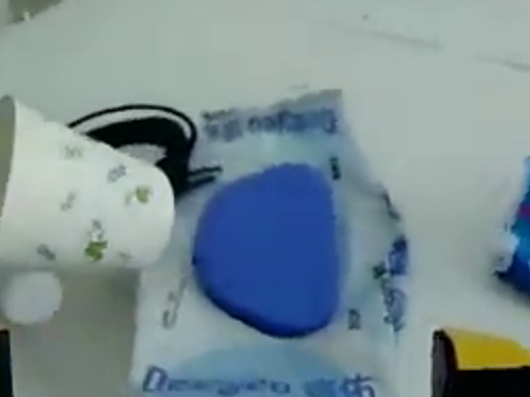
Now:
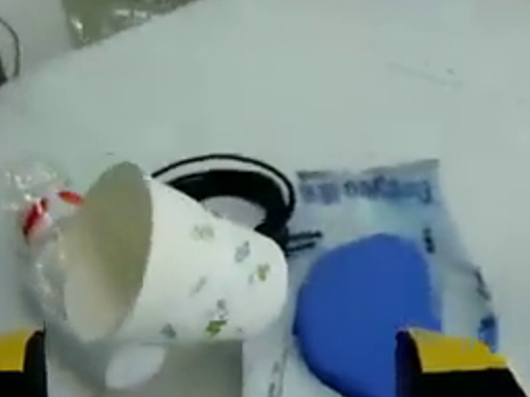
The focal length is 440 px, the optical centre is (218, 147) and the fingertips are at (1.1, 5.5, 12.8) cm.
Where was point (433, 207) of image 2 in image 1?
[338, 136]
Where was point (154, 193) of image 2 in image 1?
[19, 114]
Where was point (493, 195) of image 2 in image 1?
[409, 124]
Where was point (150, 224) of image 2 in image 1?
[14, 141]
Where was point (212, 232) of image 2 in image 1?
[82, 153]
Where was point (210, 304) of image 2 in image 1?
[84, 223]
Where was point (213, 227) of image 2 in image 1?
[85, 149]
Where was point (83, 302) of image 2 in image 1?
out of view
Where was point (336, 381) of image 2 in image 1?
[230, 306]
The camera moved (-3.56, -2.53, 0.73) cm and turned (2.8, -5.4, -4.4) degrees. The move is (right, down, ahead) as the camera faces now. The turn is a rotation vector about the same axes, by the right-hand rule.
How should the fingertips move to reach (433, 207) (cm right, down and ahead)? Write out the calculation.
In image 1: (338, 136)
Lens distortion: too large to triangulate
Depth by eye ≈ 25.3 cm
Right of the camera ≈ 13.6 cm
Down from the camera ≈ 3.8 cm
From the fingertips = (right, down, depth) - fingertips = (13.6, 3.8, 25.3) - (1.1, 5.5, 12.8) = (12.5, -1.7, 12.5) cm
Would closing now pinch that exact spot? no
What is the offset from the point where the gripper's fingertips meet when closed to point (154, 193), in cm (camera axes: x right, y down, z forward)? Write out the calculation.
In image 1: (19, 114)
Lens distortion: too large to triangulate
Depth by eye ≈ 14.9 cm
Right of the camera = (x - centre x) * depth / focal length = (154 - 218) * 14.9 / 440 = -2.2 cm
Down from the camera = (y - centre y) * depth / focal length = (193 - 147) * 14.9 / 440 = 1.6 cm
From the fingertips = (right, down, depth) - fingertips = (-2.2, 1.6, 14.9) - (1.1, 5.5, 12.8) = (-3.3, -3.9, 2.1) cm
Would closing now pinch that exact spot? no
